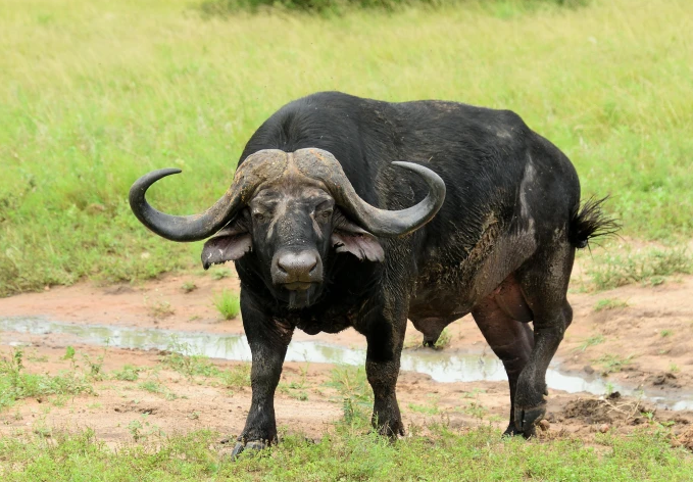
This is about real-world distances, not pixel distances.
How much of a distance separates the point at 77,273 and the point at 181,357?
436 cm

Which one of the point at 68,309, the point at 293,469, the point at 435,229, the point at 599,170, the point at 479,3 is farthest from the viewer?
the point at 479,3

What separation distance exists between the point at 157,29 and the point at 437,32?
17.0 ft

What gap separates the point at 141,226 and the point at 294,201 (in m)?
10.6

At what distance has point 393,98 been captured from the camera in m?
25.2

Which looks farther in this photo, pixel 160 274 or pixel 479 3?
pixel 479 3

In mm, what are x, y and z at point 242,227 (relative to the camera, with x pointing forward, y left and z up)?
(10460, 495, 65)

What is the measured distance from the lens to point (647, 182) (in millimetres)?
20853

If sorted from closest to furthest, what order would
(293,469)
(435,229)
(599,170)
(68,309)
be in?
(293,469) → (435,229) → (68,309) → (599,170)

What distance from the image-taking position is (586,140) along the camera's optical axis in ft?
75.7

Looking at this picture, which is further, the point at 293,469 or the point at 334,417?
the point at 334,417

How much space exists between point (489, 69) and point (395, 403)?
15.8 metres

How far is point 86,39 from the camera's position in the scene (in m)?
32.7

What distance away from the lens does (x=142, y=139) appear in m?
23.7

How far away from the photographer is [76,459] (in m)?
9.67

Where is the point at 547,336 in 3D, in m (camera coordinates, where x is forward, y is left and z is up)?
(13.45, -1.23, -0.58)

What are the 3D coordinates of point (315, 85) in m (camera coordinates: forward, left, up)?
(26.04, 0.36, 1.84)

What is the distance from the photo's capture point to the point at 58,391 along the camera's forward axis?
12.6 m

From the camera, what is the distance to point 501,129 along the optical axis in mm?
12950

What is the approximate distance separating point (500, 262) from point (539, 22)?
61.9 ft

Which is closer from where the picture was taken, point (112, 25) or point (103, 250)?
point (103, 250)

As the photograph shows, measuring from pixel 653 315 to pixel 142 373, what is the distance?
431cm

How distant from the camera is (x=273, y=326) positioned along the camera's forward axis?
11.0m
